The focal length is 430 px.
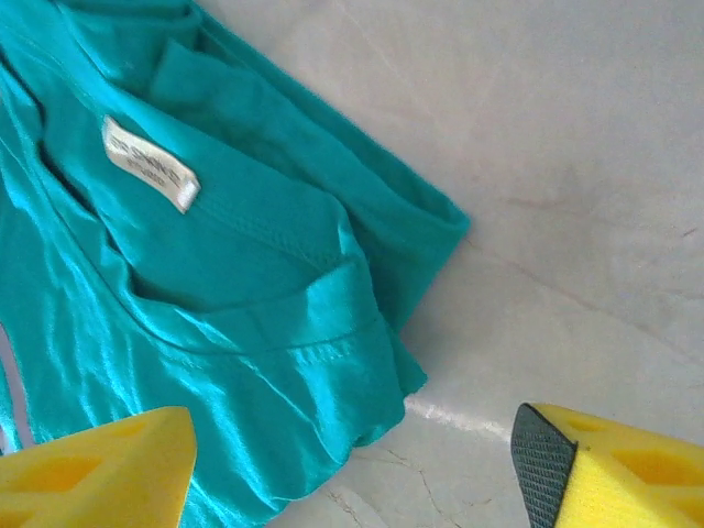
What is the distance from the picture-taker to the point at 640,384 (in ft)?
0.397

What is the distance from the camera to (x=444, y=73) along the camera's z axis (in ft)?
0.431

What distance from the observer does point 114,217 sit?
15.4 cm

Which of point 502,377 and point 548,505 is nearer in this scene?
point 548,505

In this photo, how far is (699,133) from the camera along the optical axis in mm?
108

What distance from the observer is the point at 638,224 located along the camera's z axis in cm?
11.6

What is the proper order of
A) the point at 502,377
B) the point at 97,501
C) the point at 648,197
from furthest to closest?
the point at 502,377, the point at 648,197, the point at 97,501

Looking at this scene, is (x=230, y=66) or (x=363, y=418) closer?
(x=363, y=418)

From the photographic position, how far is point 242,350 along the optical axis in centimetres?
14.1

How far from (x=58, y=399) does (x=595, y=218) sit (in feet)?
0.728

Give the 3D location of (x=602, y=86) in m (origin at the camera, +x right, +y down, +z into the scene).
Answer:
(0.069, -0.048, 0.115)

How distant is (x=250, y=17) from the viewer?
0.157 m

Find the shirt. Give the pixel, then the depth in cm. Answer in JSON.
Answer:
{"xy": [198, 286], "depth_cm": 14.6}

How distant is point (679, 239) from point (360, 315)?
87 mm

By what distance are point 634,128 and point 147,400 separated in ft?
0.584

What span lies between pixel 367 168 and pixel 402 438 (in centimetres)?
9.5

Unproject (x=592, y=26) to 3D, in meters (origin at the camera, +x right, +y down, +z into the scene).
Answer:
(0.066, -0.064, 0.114)

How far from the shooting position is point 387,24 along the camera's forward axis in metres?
0.137
